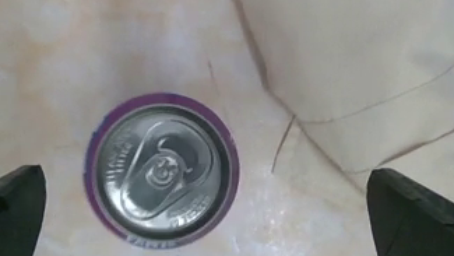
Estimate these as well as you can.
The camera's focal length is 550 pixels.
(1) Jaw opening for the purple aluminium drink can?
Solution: A grasp on the purple aluminium drink can requires a jaw opening of about 6 centimetres.
